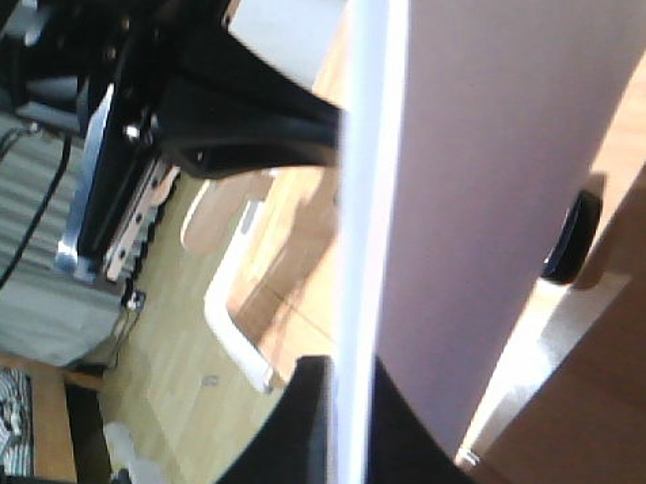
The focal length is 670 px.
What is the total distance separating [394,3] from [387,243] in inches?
1.20

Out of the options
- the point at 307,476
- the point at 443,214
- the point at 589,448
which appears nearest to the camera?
the point at 307,476

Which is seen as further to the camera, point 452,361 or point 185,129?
point 185,129

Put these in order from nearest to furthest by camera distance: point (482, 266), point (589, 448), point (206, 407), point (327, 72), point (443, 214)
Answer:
1. point (443, 214)
2. point (482, 266)
3. point (589, 448)
4. point (327, 72)
5. point (206, 407)

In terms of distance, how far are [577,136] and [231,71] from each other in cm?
12.4

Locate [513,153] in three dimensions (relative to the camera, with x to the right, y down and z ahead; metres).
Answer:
(0.039, -0.018, 0.137)

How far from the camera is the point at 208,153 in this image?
0.26 metres

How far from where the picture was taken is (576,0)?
137 mm

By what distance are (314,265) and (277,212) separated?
9.7 cm

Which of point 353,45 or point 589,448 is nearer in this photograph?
point 353,45

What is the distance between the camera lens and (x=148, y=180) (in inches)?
10.04

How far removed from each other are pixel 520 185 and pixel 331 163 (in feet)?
0.38

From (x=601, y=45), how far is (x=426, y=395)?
9.3cm

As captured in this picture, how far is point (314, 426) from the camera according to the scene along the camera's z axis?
0.298ft

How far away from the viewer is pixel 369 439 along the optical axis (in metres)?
0.09

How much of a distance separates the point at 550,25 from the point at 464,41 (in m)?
0.04

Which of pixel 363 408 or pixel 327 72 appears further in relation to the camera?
pixel 327 72

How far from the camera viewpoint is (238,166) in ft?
0.88

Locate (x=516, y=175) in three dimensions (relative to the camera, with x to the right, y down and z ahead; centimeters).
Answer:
(4.1, -1.4, 14.2)

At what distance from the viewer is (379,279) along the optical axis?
0.09 meters

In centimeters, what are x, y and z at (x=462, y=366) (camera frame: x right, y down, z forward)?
(3.2, 2.9, 15.5)

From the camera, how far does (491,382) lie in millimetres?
268

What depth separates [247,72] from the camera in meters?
0.24
